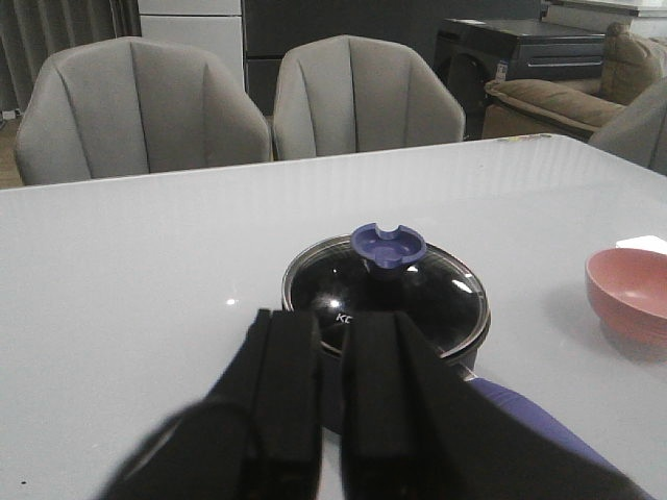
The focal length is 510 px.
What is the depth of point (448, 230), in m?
0.723
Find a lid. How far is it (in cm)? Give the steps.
Location: (392, 281)
Endpoints: (282, 286), (484, 292)
Size in the image = √((484 − 282)² + (292 − 286)²) = 202 px
Physical size ≈ 17.0 cm
Distance from the camera = focal length × physical size / size in the image = 510 × 17.0 / 202 = 42.9 cm
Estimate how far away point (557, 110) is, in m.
1.711
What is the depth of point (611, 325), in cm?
50.4
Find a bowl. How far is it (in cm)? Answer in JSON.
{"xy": [626, 278], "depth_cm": 56.7}
